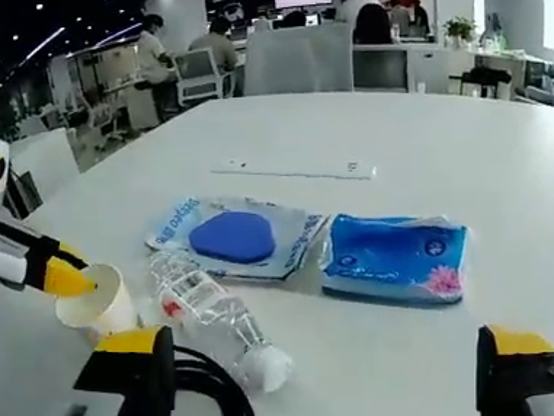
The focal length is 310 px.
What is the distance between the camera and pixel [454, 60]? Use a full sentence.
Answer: Seen from the camera, pixel [454, 60] lies at a depth of 93.3 inches.
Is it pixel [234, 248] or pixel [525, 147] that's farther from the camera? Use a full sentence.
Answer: Between pixel [234, 248] and pixel [525, 147], the more distant from the lens is pixel [525, 147].
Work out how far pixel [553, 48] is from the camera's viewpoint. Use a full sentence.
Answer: In this image, the depth of pixel [553, 48] is roughly 76.8 inches.
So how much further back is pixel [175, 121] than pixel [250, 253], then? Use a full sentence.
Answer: With pixel [250, 253] set to zero depth, pixel [175, 121] sits at 26.1 inches.
